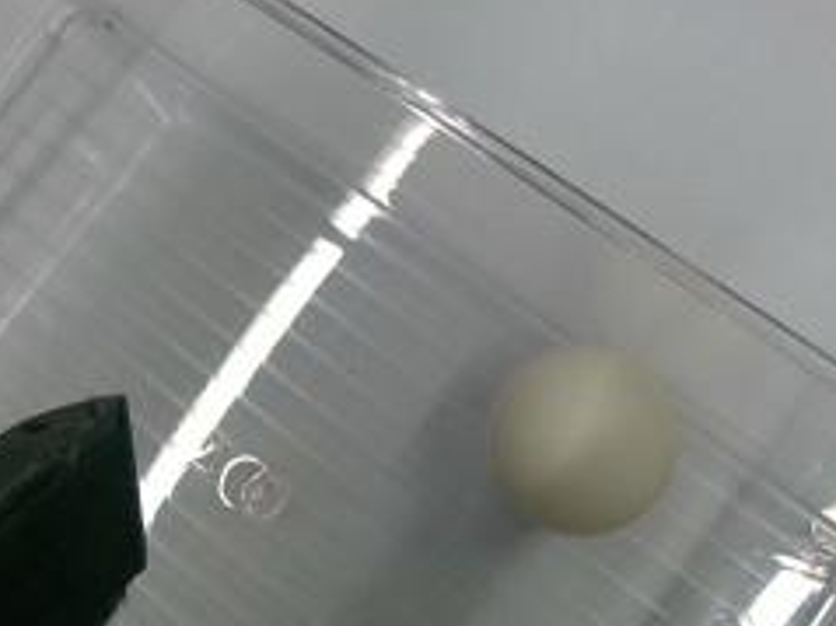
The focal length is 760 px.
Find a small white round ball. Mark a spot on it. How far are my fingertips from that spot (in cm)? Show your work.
Where the fingertips would meet: at (513, 418), depth ≈ 11.2 cm
Small white round ball: at (585, 438), depth ≈ 15.3 cm
Ahead = object depth − fingertip depth = 15.3 − 11.2 = 4.1 cm
Right of the fingertips ≈ 1.9 cm
Down from the fingertips ≈ 0.7 cm
Total distance = √(ahead² + right² + down²) = √(4.1² + 1.9² + 0.7²) = 4.6 cm
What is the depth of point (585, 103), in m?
0.198
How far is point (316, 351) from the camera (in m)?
0.195
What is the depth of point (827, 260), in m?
0.187
